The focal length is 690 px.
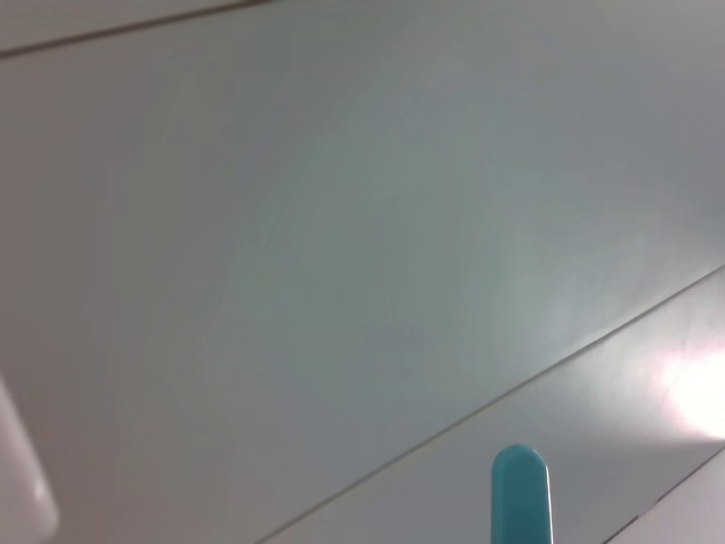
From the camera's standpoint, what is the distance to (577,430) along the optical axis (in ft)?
2.597

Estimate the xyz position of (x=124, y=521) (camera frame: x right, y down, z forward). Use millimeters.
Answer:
(-155, 166, 468)

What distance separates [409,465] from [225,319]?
0.873 ft

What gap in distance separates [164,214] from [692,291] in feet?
2.175

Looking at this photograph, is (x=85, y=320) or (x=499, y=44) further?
(x=499, y=44)

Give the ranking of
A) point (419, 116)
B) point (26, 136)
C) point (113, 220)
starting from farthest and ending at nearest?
1. point (419, 116)
2. point (113, 220)
3. point (26, 136)

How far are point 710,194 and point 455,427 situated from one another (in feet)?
1.263

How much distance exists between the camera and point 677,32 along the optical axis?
2.001ft

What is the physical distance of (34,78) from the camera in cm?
33.7

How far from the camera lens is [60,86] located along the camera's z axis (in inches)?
13.57

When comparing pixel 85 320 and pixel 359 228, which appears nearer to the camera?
pixel 85 320

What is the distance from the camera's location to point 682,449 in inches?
39.43

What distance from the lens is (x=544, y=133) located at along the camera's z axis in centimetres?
55.6

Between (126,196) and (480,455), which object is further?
(480,455)

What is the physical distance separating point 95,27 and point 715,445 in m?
1.076

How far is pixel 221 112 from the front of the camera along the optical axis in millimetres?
396

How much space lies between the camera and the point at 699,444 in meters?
1.035

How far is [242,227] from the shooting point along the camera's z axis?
1.412ft

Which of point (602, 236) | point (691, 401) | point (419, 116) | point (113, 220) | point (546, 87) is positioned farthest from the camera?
point (691, 401)

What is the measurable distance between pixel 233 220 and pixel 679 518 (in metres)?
0.894

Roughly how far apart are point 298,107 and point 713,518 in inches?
36.94

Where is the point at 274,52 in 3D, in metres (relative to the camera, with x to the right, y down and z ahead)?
(-0.046, -0.128, 0.400)

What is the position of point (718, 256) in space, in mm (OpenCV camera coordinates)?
(430, -21, 823)
